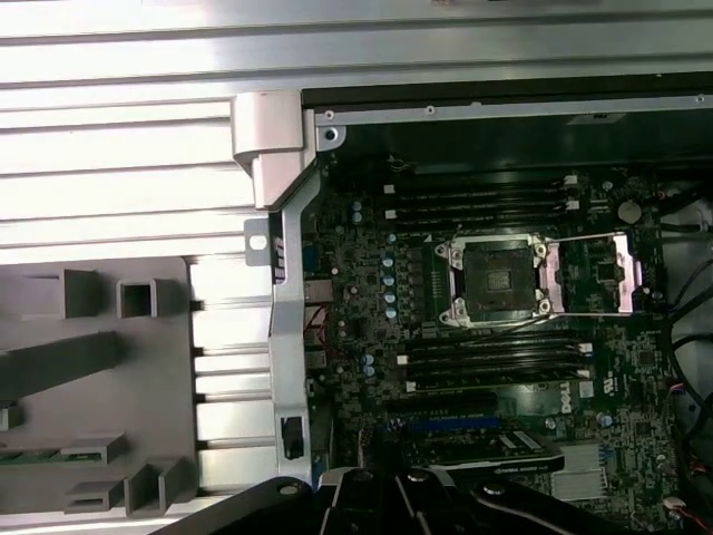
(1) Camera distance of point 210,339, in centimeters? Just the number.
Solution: 37.9
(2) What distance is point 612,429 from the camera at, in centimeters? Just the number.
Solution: 36.4
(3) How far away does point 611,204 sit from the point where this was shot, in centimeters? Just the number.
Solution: 37.1
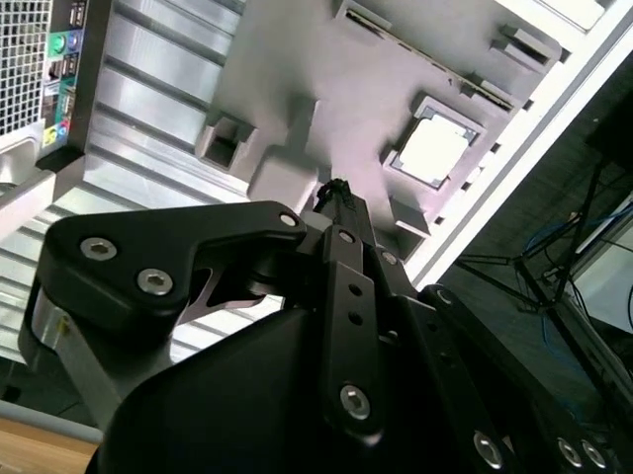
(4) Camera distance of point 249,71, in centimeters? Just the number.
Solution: 29.8
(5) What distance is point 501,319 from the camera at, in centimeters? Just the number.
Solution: 153.2
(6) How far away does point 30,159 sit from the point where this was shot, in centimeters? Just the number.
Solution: 28.2
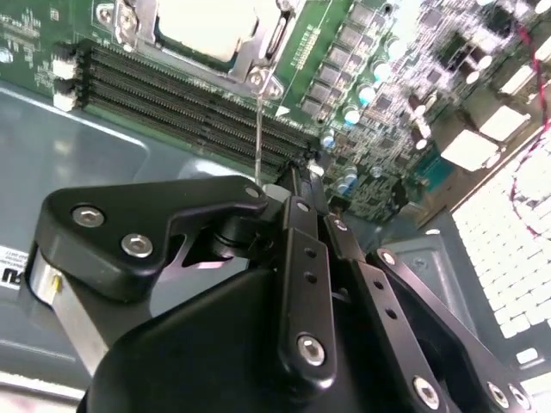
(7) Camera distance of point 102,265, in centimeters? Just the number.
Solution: 6.7
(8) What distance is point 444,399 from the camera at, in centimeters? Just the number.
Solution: 6.7
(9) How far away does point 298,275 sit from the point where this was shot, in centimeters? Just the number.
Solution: 8.2
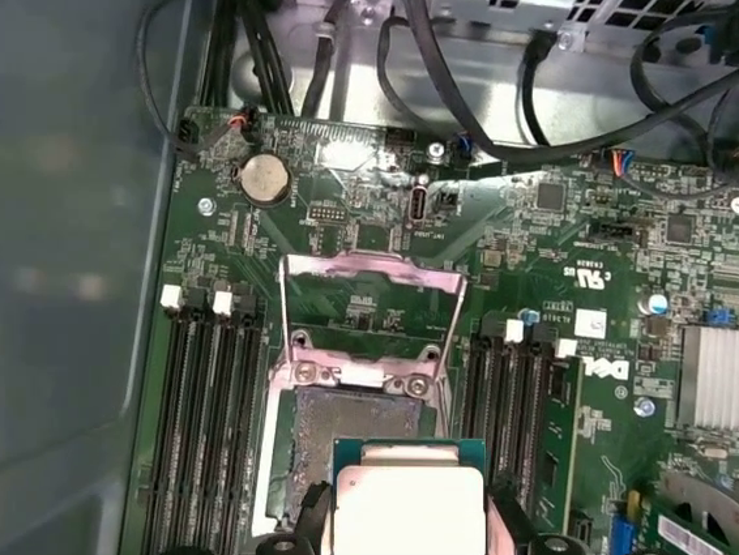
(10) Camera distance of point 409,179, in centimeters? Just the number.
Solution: 22.5
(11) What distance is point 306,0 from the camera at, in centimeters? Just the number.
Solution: 24.7
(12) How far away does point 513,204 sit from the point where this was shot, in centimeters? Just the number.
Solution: 22.4
